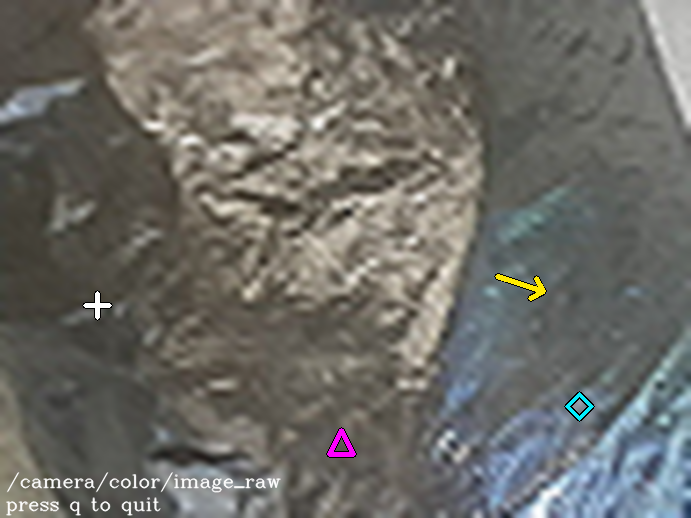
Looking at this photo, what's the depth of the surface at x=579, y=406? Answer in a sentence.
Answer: From the lens, the surface at x=579, y=406 is about 19.1 cm away.
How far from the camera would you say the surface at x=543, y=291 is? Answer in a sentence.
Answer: The surface at x=543, y=291 sits 18.1 cm from the camera.
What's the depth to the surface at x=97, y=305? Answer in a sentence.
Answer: The range from the camera to the surface at x=97, y=305 is 12.5 cm.
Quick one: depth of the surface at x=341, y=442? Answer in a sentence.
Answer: From the lens, the surface at x=341, y=442 is about 14.8 cm away.
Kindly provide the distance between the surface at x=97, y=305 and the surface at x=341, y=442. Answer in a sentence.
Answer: The segment joining the surface at x=97, y=305 and the surface at x=341, y=442 has a length of 6.3 cm.
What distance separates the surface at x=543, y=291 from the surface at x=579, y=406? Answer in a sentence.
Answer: The distance from the surface at x=543, y=291 to the surface at x=579, y=406 is 3.6 cm.
